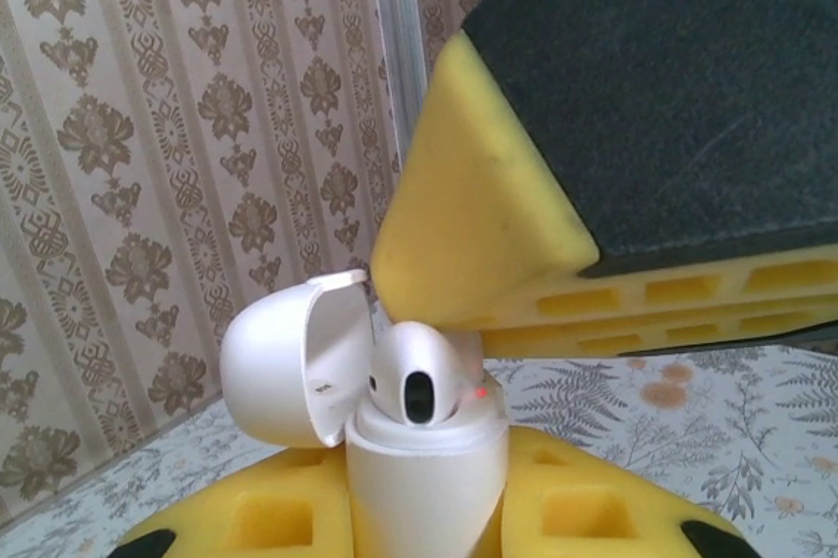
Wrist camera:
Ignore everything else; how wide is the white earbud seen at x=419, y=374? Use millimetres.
12mm.
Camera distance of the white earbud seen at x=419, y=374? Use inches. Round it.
3in.
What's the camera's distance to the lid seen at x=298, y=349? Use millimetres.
66mm.
